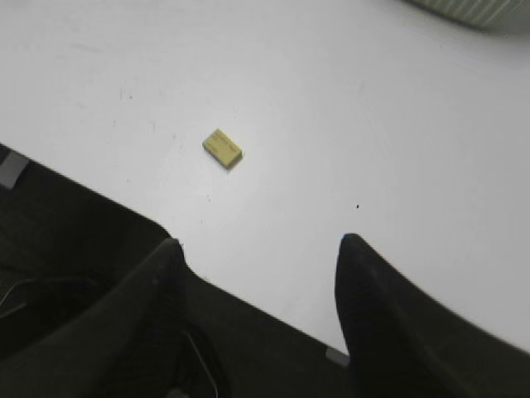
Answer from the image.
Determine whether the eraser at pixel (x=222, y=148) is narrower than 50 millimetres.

Yes.

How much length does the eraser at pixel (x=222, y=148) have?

36 millimetres.

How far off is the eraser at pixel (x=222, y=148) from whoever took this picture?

368 millimetres.

